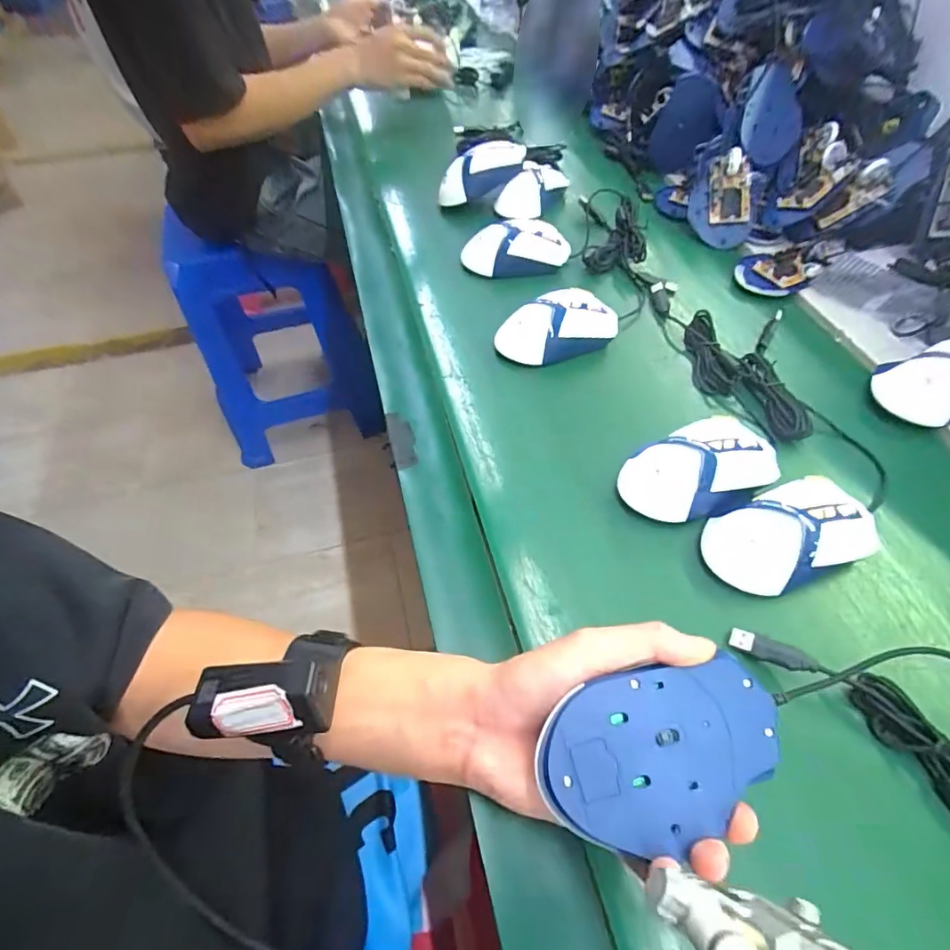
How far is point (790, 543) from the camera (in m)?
0.328
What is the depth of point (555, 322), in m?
0.467
